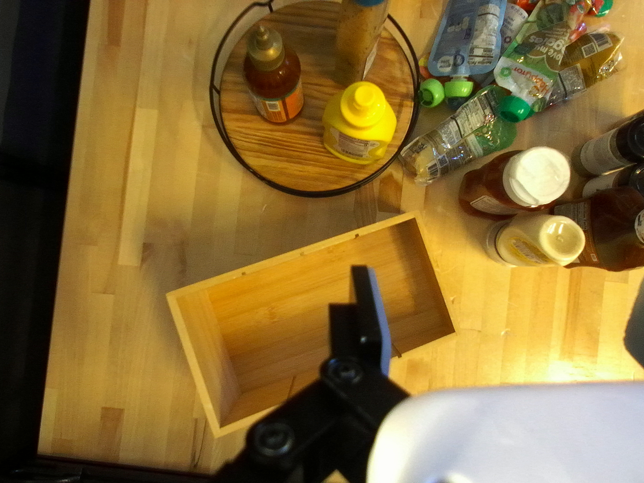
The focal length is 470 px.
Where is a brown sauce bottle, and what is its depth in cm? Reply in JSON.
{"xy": [275, 84], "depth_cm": 44.0}
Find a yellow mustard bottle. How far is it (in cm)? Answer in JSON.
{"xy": [360, 125], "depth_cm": 41.5}
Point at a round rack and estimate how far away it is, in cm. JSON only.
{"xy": [249, 161], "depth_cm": 55.5}
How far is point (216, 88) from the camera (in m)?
0.55
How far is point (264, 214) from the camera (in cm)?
57.5
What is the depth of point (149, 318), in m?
0.58
